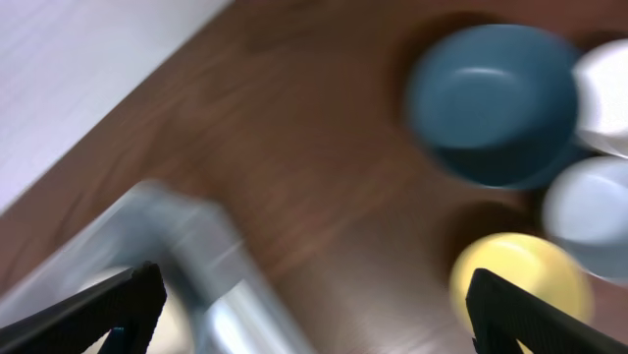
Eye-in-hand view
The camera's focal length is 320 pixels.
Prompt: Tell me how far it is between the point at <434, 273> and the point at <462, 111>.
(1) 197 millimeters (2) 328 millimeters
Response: 1

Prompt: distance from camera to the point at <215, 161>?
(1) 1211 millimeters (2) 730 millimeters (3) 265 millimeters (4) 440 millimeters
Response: 4

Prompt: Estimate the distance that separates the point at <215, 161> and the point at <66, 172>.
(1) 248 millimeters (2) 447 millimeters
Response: 1

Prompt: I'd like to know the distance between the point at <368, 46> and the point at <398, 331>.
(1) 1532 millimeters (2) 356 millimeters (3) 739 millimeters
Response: 2

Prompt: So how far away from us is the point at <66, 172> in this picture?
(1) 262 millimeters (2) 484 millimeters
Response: 2

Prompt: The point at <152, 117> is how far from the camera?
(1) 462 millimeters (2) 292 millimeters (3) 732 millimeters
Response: 1

